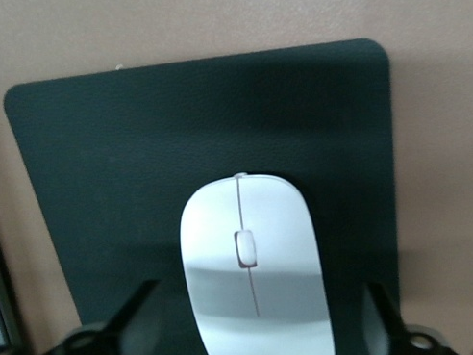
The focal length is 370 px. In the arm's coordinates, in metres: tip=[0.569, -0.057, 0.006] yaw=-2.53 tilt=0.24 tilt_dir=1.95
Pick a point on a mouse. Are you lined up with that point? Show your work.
Mouse: pixel (251, 261)
Going straight down, the gripper lands at: (264, 293)
Gap right in the image ≈ -0.005 m
Gap up in the image ≈ 0.016 m
Image right, in the arm's axes = (cos(yaw), sin(yaw)) = (cos(-2.53), sin(-2.53)) = (-0.819, -0.574)
Image up, in the arm's axes = (-sin(yaw), cos(yaw)) = (0.574, -0.819)
Move = gap right × image right + gap up × image up = -0.005 × (-0.819, -0.574) + 0.016 × (0.574, -0.819) = (0.013, -0.010) m
New position = tip + move = (0.569, -0.057) + (0.013, -0.010) = (0.582, -0.067) m
Distance to move = √(0.013² + (-0.010)²) = 0.016 m
Lined up (within 0.02 m)? 0.016 < 0.02, so yes
